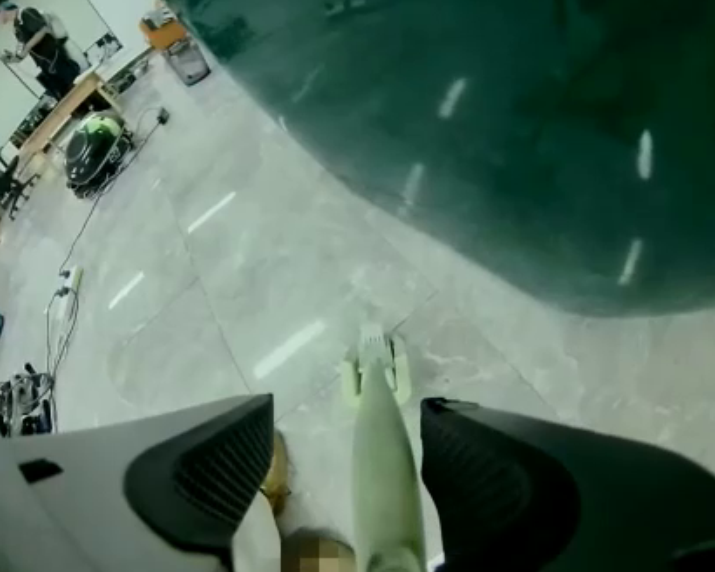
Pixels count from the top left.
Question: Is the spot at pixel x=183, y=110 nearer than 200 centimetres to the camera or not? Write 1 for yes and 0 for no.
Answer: 1

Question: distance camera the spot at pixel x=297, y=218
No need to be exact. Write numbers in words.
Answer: Fifty-nine centimetres.

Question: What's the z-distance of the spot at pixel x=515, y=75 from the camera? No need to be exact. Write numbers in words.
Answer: Thirteen centimetres.

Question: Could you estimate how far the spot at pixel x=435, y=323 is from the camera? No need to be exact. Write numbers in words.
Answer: Forty-five centimetres.

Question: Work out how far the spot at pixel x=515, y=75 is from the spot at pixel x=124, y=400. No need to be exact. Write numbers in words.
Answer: Ninety-one centimetres.

